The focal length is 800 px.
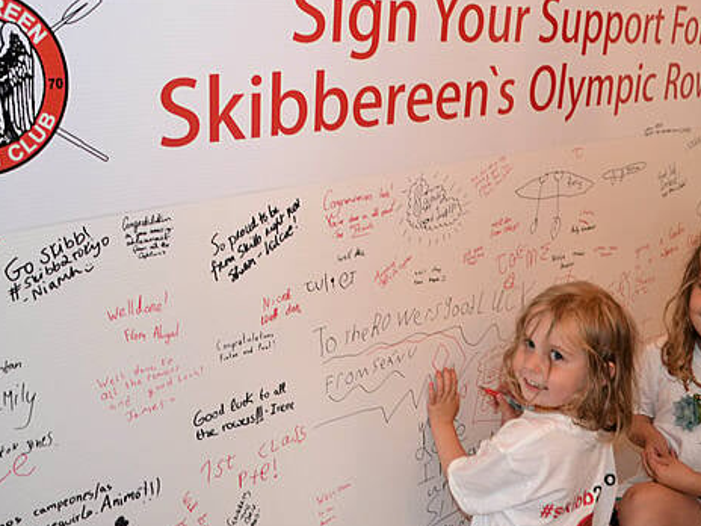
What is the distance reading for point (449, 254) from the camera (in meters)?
1.67

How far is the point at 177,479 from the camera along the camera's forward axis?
1.35 metres

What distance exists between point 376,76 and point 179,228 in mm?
465

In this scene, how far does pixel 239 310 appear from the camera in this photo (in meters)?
1.36

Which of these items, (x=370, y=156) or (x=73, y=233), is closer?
(x=73, y=233)

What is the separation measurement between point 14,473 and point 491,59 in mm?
1152

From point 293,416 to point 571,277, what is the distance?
0.87 metres

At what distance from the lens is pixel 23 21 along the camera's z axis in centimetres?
102

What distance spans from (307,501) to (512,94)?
94 centimetres

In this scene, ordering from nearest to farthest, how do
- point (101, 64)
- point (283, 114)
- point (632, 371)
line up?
point (101, 64), point (283, 114), point (632, 371)

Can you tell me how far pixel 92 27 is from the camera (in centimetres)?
108

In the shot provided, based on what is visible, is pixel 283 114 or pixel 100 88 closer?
pixel 100 88

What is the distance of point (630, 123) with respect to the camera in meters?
2.02

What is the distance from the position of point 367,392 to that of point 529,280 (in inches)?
20.7

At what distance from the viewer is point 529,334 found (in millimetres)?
1612

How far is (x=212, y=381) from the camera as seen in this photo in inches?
53.0

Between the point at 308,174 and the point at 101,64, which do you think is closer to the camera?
the point at 101,64

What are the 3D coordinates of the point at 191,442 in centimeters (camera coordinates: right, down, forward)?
(-27, 30, 135)

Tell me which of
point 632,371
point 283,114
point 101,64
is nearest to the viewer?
point 101,64

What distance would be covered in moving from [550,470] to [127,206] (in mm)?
902

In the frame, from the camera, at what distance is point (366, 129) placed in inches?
56.9

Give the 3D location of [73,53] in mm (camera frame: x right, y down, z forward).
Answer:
(-372, -281, 1073)

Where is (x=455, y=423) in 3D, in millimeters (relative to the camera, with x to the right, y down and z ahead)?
(239, 365, 1812)
